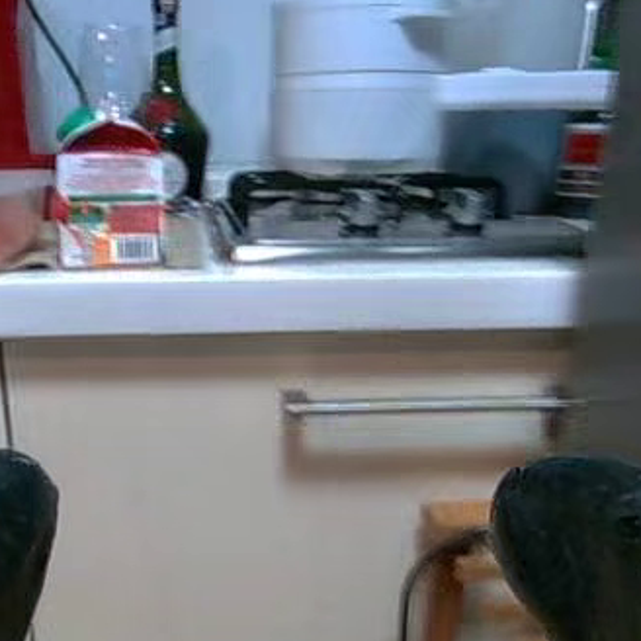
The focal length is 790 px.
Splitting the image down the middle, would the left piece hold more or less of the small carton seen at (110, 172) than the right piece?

more

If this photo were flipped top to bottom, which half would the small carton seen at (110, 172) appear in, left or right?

left

